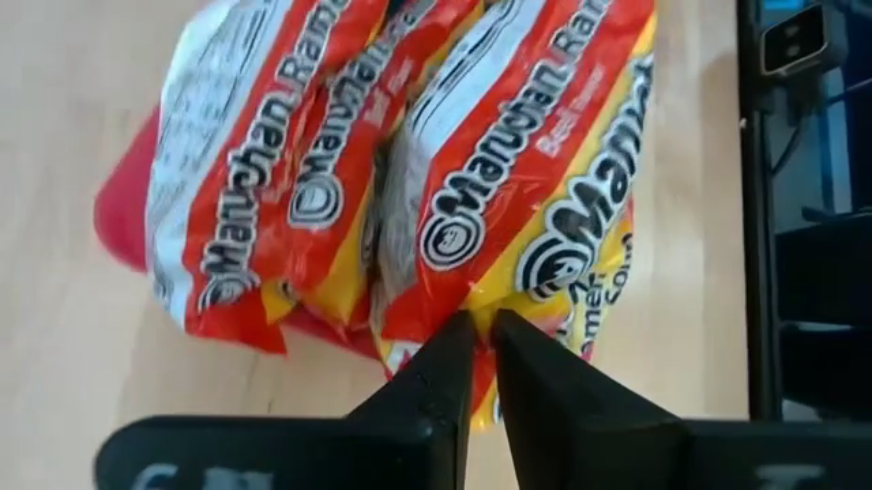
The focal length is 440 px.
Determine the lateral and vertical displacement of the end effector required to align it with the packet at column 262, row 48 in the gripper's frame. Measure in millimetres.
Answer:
Move 53 mm to the left and 65 mm up.
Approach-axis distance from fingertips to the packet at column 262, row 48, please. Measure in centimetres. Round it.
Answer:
Approx. 2 cm.
